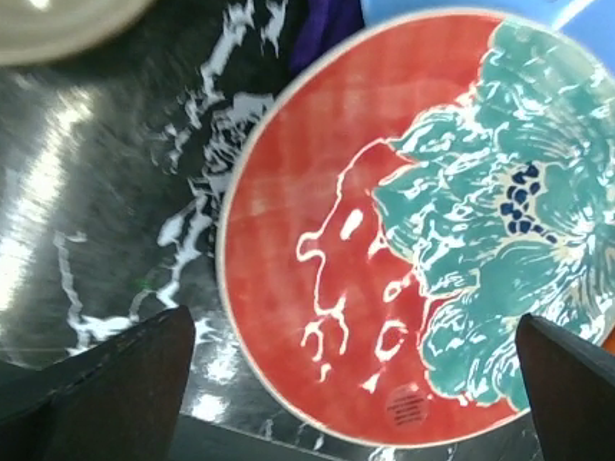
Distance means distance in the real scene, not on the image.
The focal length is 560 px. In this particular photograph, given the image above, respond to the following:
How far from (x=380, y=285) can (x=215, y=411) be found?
0.105m

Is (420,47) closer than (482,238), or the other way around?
(420,47)

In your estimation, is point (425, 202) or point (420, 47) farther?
point (425, 202)

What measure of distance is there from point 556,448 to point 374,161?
16.1cm

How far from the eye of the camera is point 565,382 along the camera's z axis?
10.9 centimetres

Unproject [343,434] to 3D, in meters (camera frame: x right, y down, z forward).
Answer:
(0.018, 0.103, 0.278)

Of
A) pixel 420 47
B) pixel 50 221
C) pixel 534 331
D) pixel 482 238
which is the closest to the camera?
pixel 534 331

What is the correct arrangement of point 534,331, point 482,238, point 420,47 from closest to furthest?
point 534,331 < point 420,47 < point 482,238

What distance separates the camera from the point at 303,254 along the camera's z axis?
25.7 centimetres

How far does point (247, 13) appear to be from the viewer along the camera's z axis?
0.256 meters

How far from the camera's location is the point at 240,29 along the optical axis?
256 mm

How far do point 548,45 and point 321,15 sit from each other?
97mm

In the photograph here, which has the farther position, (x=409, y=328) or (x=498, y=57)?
(x=409, y=328)

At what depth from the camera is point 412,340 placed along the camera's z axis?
28.4cm

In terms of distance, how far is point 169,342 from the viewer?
0.132m

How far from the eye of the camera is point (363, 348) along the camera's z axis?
0.279 metres

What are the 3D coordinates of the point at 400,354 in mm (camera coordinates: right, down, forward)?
(48, 64, 284)

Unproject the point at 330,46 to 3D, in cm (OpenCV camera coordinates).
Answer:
(1.0, -8.0, 24.6)

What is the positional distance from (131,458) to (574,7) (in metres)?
0.267

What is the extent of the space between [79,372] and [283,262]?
15.8cm

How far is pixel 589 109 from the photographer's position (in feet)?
0.813

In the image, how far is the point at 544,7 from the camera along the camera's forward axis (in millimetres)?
258

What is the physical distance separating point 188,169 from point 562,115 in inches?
6.86
